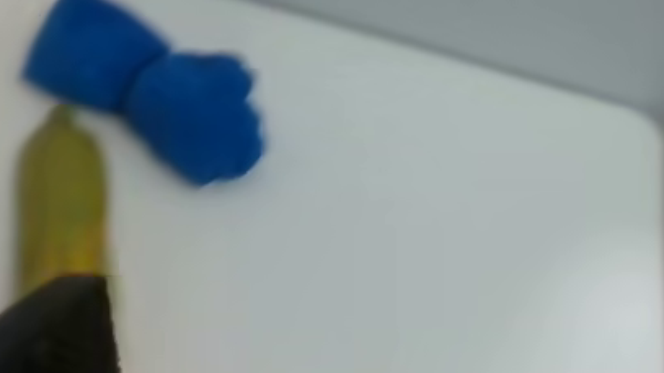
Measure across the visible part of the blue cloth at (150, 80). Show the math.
Physical size ≈ 16.9 cm
Edges: (47, 16), (262, 149)
Size in the image = sqrt((262 - 47)^2 + (149 - 16)^2) = 253 px
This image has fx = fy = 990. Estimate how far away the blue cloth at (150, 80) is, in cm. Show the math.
Depth = focal length * physical size / size in the image = 990 * 16.9 / 253 = 66.1 cm
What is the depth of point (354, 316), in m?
0.639
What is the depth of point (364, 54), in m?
0.783
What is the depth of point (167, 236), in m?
0.644
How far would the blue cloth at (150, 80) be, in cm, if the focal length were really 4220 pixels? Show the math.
Depth = focal length * physical size / size in the image = 4220 * 16.9 / 253 = 281.9 cm
